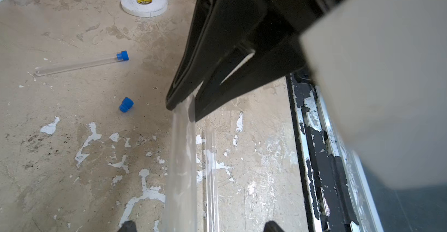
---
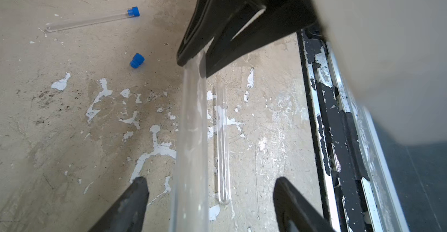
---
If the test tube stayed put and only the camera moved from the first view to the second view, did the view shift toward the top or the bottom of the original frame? The bottom.
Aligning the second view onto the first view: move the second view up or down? Down.
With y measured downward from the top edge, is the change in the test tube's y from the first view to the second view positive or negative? Negative.
